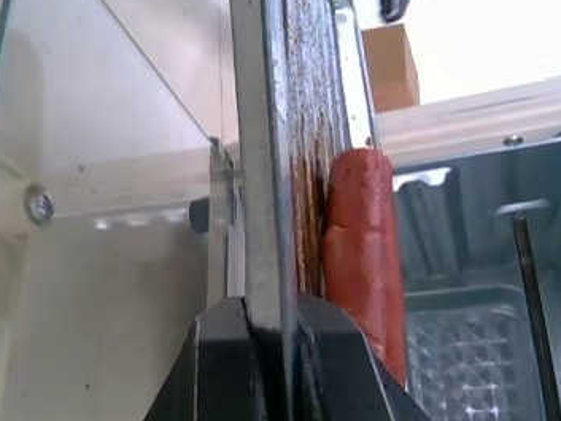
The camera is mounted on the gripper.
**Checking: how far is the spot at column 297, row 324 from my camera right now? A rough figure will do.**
0.07 m

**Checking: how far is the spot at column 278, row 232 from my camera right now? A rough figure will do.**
0.07 m

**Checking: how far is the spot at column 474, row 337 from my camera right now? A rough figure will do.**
0.39 m

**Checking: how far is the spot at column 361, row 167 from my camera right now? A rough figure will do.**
0.14 m

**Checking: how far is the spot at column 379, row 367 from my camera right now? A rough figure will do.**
0.07 m

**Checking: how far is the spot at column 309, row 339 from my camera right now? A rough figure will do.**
0.07 m

